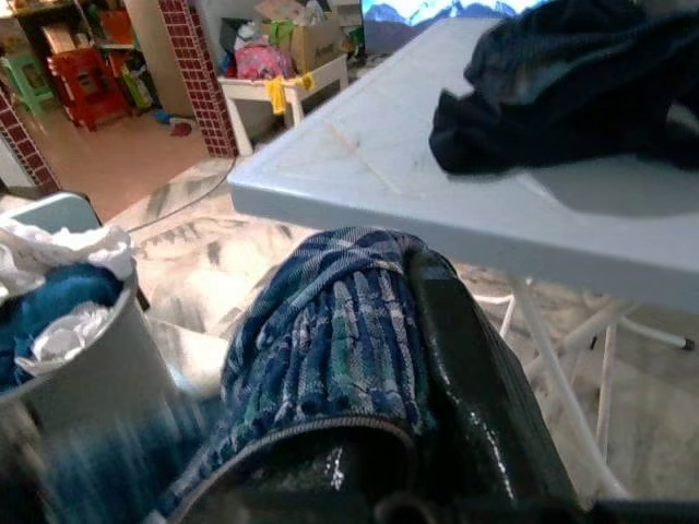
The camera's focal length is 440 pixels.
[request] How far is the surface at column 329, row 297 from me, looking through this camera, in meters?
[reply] Close to 0.068 meters.
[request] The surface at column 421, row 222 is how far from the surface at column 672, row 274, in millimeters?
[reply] It's about 193 millimeters.
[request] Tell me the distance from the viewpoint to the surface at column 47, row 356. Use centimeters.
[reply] Roughly 51.5 centimeters from the viewpoint.
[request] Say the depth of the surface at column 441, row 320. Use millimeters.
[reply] It's roughly 65 millimeters from the lens.
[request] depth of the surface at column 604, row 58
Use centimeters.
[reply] It's about 36.5 centimeters away.
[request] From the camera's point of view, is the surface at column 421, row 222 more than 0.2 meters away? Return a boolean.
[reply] True
